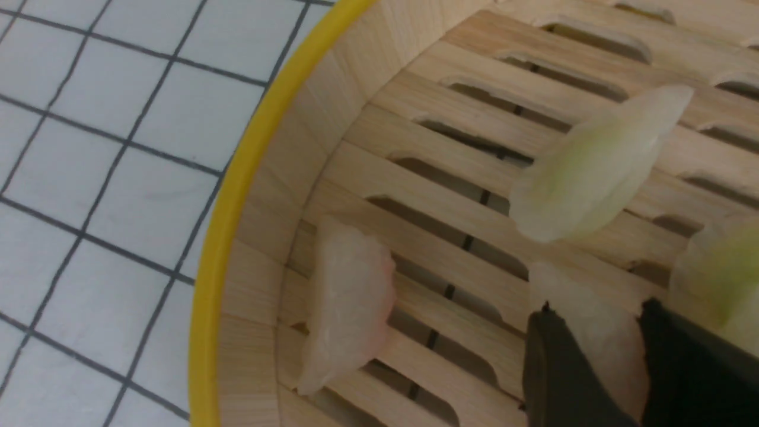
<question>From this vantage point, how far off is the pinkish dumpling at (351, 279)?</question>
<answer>About 13.9cm</answer>
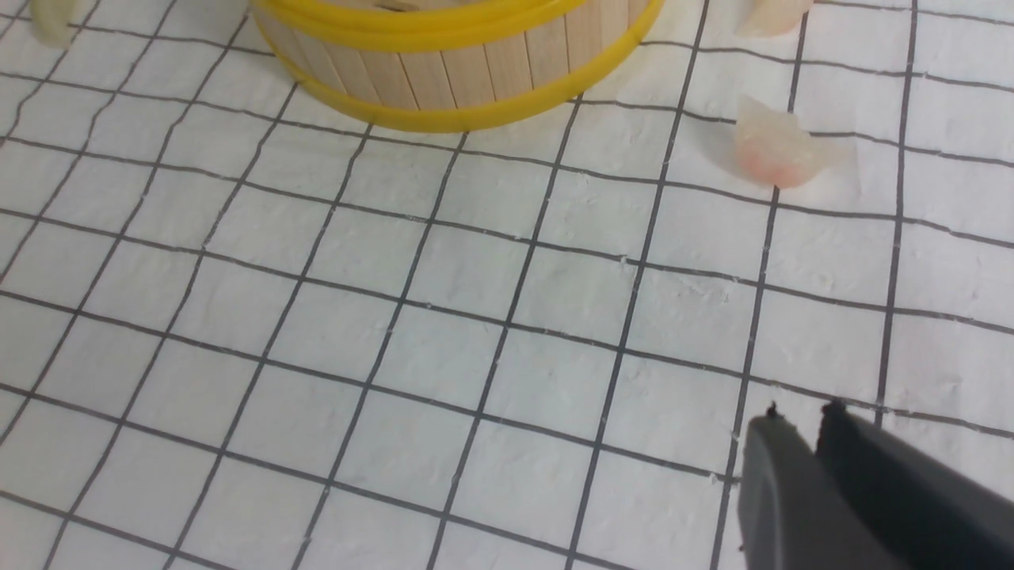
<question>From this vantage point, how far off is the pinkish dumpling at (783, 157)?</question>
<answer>About 29.6cm</answer>
